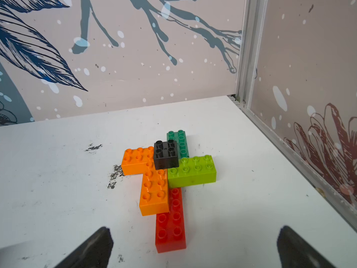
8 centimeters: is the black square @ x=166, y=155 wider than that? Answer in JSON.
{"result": false}
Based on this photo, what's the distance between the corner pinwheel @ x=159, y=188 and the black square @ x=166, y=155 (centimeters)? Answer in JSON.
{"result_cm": 4}
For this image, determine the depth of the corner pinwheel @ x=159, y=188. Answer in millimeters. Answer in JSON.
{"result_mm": 203}
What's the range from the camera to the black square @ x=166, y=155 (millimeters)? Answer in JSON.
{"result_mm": 224}
